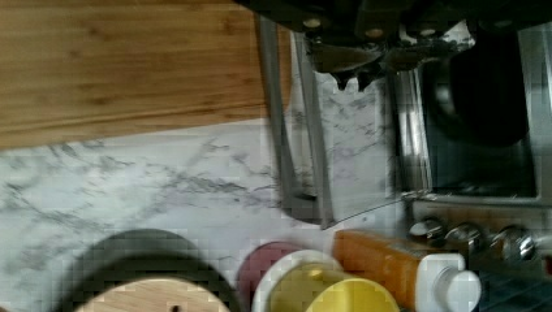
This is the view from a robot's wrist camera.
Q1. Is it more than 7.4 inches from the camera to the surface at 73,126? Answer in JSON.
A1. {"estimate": true}

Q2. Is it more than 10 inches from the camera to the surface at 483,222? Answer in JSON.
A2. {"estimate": true}

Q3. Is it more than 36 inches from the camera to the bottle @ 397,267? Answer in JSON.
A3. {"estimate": false}

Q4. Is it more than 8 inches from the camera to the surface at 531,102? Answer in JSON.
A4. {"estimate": true}

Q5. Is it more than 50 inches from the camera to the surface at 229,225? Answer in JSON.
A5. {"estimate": false}

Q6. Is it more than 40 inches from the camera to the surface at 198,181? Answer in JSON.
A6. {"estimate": false}

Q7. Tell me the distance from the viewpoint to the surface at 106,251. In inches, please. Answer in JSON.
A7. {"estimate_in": 14.1}

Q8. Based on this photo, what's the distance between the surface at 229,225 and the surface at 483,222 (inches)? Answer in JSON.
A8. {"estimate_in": 11.4}

